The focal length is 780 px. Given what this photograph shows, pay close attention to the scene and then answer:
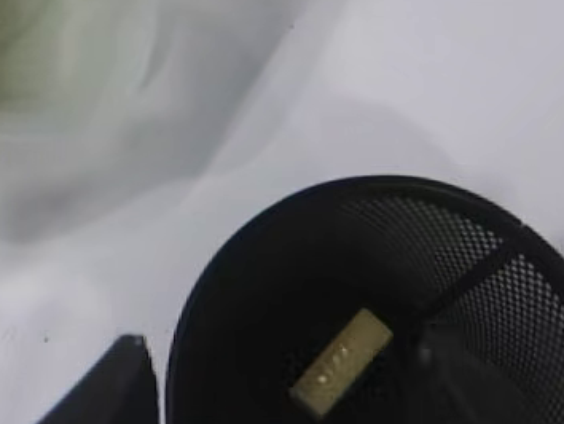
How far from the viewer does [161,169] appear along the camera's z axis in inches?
10.36

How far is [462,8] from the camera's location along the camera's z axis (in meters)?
0.288

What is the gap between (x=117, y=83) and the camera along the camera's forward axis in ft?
0.891

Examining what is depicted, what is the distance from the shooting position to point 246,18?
28.7cm

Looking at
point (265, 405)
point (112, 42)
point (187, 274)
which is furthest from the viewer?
point (112, 42)

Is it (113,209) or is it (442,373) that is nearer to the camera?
(442,373)

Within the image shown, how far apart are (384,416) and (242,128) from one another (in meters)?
0.107

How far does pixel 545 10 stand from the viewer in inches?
11.34

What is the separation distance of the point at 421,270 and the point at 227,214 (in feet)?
0.274

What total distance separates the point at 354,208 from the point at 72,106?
145 mm

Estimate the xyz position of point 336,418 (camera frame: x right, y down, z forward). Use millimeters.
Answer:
(16, 60, 231)

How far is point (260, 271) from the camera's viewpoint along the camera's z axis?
172mm

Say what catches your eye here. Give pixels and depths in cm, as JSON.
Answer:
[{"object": "tan eraser", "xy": [341, 362], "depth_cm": 22.3}]

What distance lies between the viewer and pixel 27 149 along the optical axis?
0.264m

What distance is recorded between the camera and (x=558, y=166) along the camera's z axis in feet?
0.879

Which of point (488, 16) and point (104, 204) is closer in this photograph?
point (104, 204)

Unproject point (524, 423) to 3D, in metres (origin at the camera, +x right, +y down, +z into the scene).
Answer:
(0.028, 0.024, 0.091)

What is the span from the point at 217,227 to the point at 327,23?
0.291 ft
